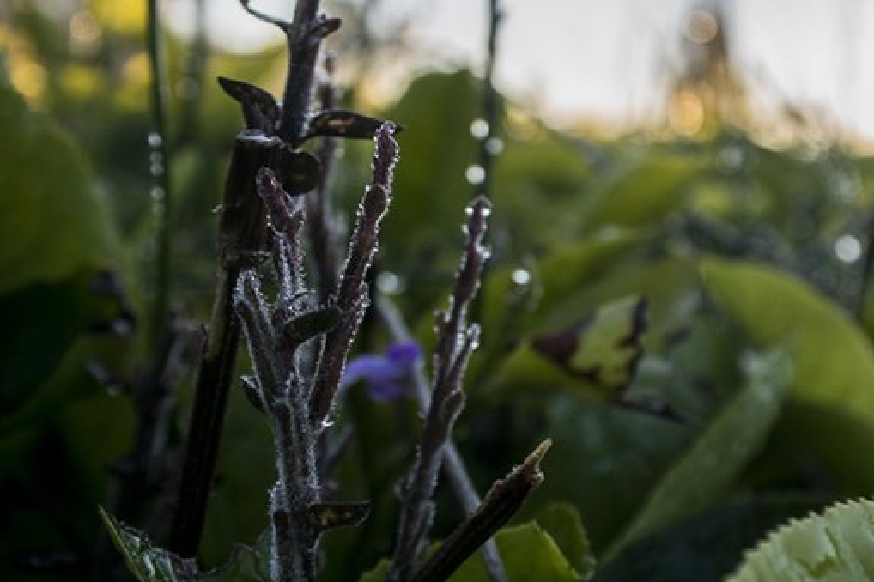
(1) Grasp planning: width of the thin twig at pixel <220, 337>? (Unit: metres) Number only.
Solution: 0.005
